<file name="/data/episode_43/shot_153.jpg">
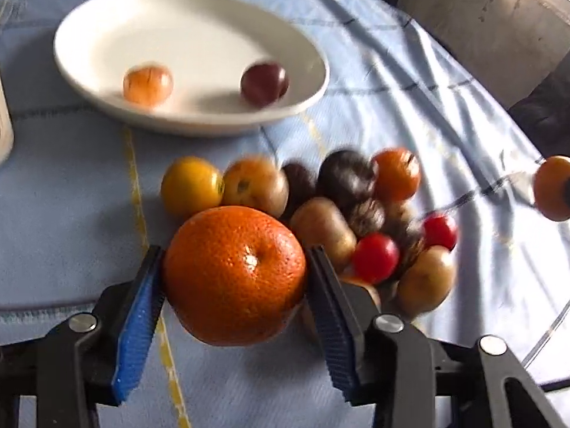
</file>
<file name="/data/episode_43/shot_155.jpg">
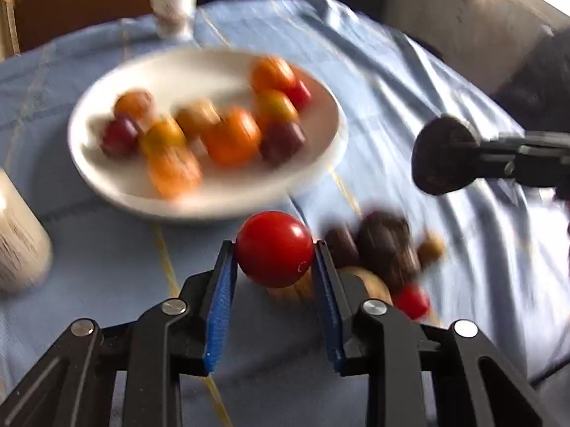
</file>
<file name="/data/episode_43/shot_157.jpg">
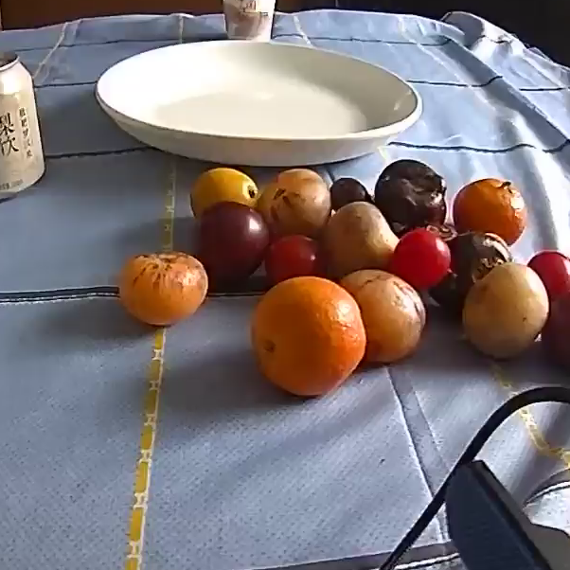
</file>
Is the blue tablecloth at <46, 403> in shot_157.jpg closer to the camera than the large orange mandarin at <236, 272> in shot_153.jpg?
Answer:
No.
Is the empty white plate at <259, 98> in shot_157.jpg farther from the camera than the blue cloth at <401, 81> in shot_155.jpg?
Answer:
Yes.
